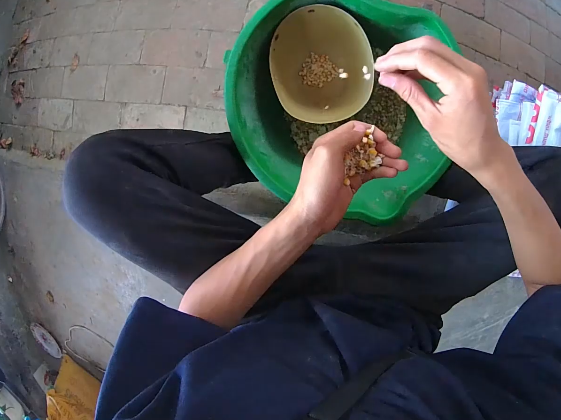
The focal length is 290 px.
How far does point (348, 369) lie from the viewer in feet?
0.817

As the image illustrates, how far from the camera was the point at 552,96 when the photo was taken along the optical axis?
318 mm

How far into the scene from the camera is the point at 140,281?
77.1cm

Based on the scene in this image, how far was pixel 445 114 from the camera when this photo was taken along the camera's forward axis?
19.5 centimetres

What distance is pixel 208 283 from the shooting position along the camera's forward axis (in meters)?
0.341

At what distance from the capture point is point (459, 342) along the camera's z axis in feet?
2.525

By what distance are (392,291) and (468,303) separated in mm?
584

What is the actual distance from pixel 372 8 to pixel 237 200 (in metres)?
0.519

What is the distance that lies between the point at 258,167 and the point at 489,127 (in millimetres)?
397

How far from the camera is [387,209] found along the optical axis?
1.700 ft

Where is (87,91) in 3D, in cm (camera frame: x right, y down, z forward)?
(-57.6, -32.5, 65.3)

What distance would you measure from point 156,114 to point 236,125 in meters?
0.318

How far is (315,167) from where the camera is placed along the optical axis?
0.275m

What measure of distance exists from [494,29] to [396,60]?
0.704 m

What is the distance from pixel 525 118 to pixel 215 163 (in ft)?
1.959

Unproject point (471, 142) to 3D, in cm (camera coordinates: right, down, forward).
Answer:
(15.3, -5.2, 19.1)

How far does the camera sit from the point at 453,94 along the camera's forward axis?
17.5 cm

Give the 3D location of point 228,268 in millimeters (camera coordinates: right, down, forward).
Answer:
(-61, 69, 330)
